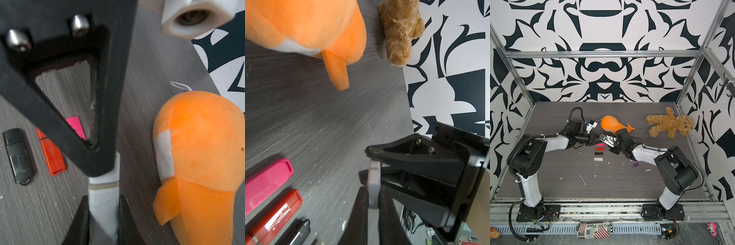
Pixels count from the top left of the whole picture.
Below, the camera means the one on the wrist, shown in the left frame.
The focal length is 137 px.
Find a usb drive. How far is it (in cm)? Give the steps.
Location: (104, 197)
Edge pixels: (88, 198), (119, 198)
Size in pixels = 119 - 88 = 31 px
True size ≈ 1.8 cm
Depth = focal length * true size / size in pixels = 137 * 1.8 / 31 = 8.0 cm
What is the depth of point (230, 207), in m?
0.146
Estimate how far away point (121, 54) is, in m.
0.056
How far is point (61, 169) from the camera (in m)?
0.151
